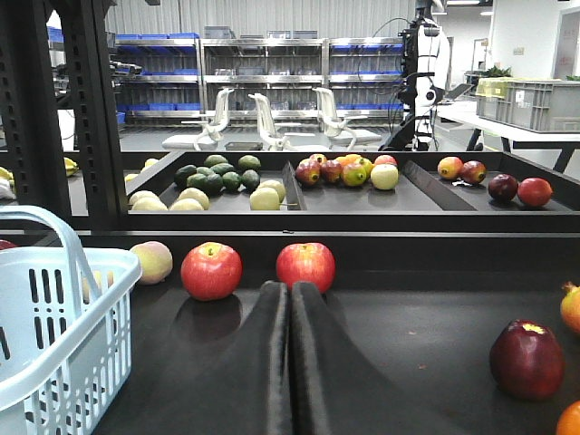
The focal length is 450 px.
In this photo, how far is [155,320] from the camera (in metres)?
0.690

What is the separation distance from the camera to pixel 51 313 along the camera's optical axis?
576 mm

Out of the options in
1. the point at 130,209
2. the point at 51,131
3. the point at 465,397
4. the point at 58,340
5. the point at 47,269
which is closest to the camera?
the point at 58,340

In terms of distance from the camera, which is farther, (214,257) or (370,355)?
(214,257)

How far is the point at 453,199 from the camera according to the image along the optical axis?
117.8 cm

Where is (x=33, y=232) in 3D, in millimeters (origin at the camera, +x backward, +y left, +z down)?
(-870, 488, 54)

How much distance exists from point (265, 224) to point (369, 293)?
28.1cm

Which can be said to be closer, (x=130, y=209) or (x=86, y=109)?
(x=86, y=109)

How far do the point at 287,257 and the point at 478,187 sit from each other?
934 millimetres

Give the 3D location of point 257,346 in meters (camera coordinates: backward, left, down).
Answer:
(-0.084, 0.006, 0.027)

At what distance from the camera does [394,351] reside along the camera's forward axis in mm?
612

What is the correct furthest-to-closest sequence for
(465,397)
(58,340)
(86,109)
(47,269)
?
(86,109) > (47,269) > (465,397) > (58,340)

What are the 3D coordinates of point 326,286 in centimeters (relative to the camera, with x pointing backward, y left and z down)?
(-73.6, -6.4, 13.6)

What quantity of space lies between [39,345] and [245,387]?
62.6cm

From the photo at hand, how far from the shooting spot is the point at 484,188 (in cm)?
140.8

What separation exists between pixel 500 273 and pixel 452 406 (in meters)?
0.408

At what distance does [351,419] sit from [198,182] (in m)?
1.310

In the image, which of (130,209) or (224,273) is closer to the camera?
(224,273)

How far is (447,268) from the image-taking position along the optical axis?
2.799 feet

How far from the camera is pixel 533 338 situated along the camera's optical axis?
0.499m

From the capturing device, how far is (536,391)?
0.493 meters

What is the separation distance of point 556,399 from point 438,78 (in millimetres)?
2009

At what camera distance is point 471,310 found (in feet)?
2.338
